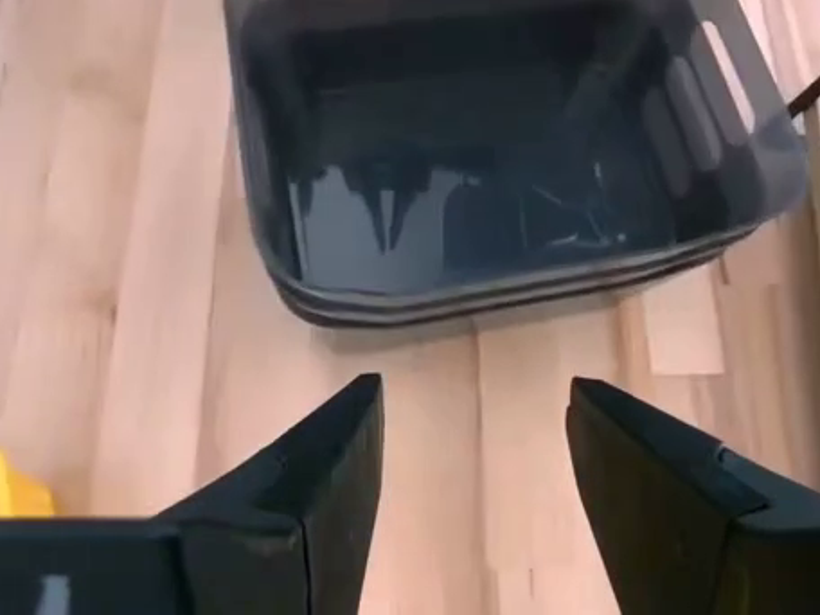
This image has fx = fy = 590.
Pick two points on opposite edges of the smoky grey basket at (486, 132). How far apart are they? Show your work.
Real size ≈ 20.4 cm
Opposite edges: (240, 148), (804, 148)
Size in the image = 804 - 240 = 564 px
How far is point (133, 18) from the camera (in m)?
0.358
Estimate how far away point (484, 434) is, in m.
0.296
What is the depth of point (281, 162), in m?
0.281
